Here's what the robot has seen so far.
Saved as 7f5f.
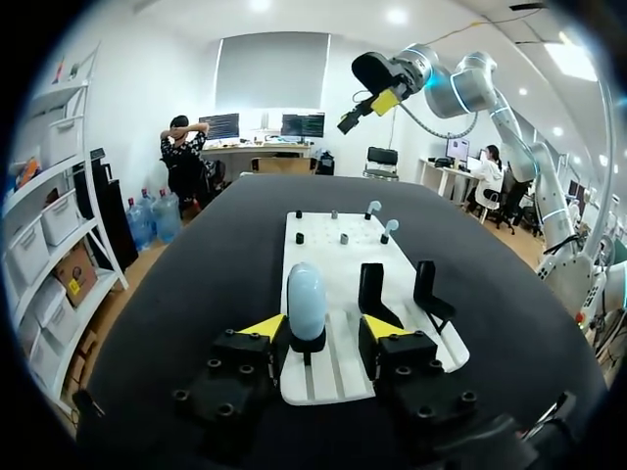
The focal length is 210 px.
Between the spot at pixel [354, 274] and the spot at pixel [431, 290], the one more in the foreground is the spot at pixel [431, 290].
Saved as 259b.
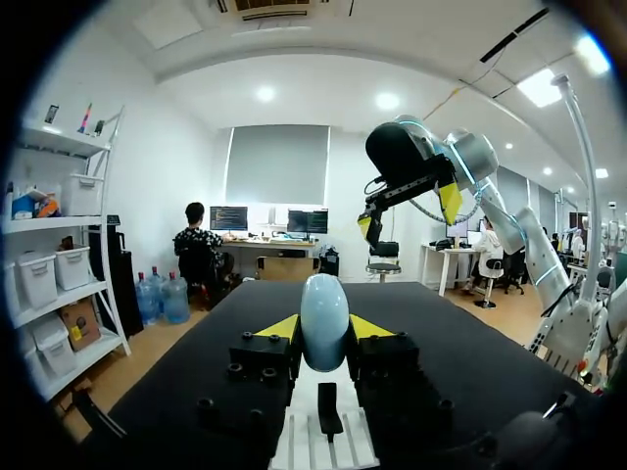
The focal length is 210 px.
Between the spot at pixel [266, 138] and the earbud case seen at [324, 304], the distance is 3.26 metres.
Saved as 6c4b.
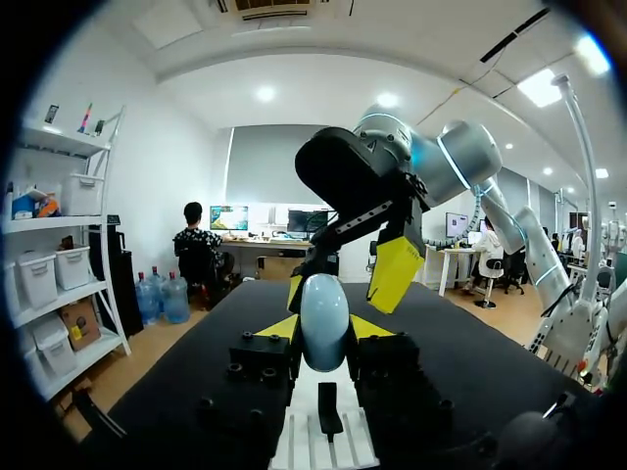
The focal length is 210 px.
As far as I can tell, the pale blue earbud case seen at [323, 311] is 0.10 metres from the camera.
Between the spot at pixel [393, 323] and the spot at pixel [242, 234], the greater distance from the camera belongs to the spot at pixel [242, 234].
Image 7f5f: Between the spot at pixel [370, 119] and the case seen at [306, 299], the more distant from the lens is the spot at pixel [370, 119].
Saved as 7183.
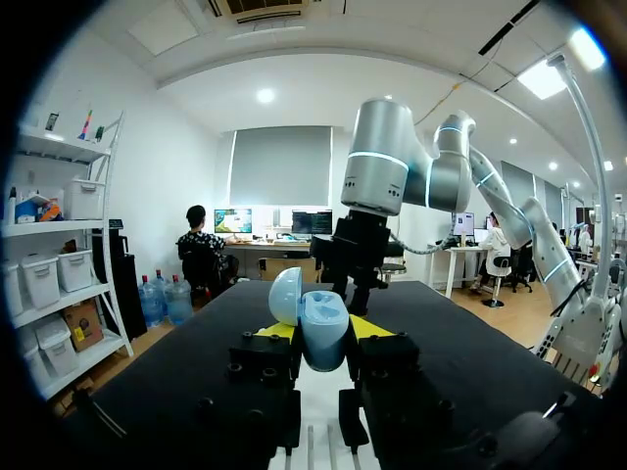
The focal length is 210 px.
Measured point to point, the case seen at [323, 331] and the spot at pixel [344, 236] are 0.22 metres apart.
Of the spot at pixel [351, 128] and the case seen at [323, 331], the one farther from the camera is the spot at pixel [351, 128].
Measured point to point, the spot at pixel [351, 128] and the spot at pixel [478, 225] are 2.63 metres apart.
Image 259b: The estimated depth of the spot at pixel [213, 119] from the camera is 2.38 metres.
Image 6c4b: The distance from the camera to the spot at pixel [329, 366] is 0.09 metres.
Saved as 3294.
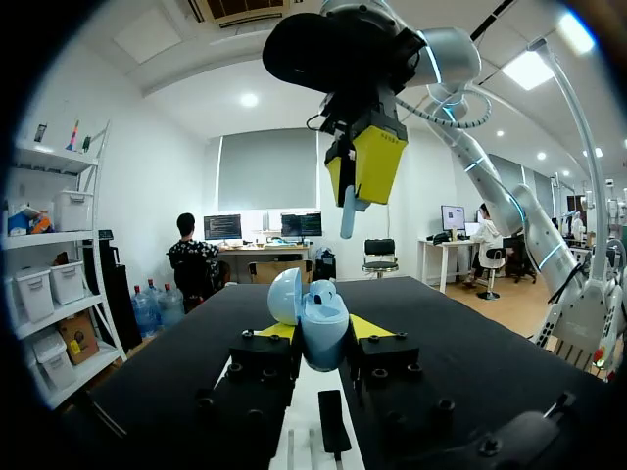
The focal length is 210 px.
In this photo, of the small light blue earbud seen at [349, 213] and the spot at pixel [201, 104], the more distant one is the spot at pixel [201, 104].
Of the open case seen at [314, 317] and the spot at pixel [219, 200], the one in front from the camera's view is the open case seen at [314, 317].
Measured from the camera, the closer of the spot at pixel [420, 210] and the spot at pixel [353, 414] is the spot at pixel [353, 414].
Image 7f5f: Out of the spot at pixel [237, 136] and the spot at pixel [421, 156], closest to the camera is the spot at pixel [237, 136].
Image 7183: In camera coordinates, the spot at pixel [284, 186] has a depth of 2.87 metres.
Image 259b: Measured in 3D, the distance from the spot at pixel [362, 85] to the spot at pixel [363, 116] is 0.71 metres.
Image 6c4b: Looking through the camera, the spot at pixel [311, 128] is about 2.83 metres away.
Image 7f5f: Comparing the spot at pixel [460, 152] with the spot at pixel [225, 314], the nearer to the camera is the spot at pixel [225, 314].
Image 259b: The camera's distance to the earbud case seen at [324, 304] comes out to 0.09 metres.
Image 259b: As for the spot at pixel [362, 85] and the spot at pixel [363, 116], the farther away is the spot at pixel [363, 116].
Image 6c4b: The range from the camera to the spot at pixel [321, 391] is 0.18 metres.
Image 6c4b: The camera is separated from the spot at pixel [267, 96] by 1.99 metres.
